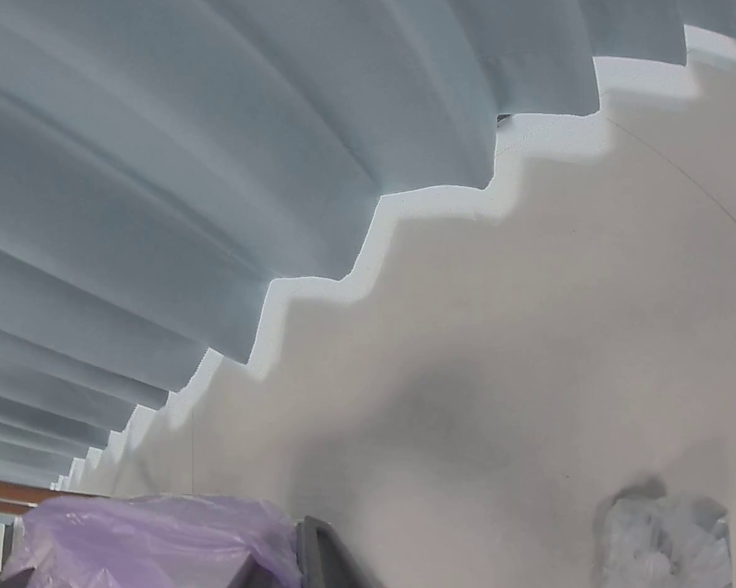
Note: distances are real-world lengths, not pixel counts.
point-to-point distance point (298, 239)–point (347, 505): 30.4 cm
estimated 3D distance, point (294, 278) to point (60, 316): 37.4 cm
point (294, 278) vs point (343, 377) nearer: Point (343, 377)
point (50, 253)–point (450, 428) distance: 45.4 cm
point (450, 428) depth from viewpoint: 29.1 cm
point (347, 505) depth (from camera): 29.4 cm
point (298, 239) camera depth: 37.6 cm
